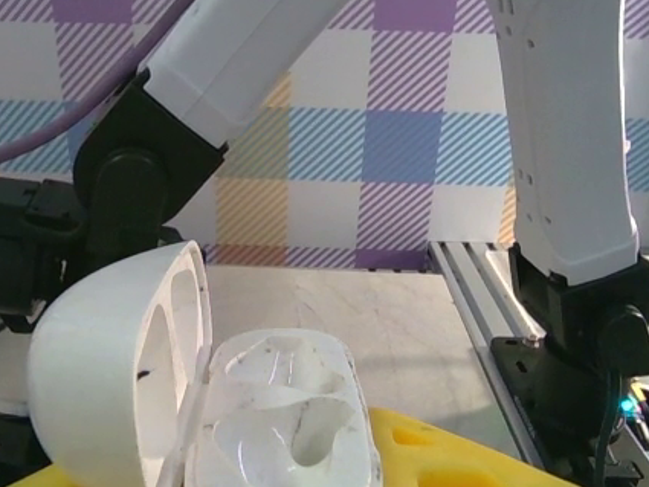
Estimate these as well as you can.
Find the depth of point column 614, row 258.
0.379 metres.

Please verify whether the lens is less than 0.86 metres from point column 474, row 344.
Yes.

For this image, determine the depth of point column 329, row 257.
0.765 metres.

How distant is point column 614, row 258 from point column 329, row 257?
0.422 metres.

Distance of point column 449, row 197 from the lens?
0.739 metres.

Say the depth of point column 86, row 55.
0.647 metres.

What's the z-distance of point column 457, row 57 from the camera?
0.667 metres.

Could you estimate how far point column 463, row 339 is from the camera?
0.570 metres.

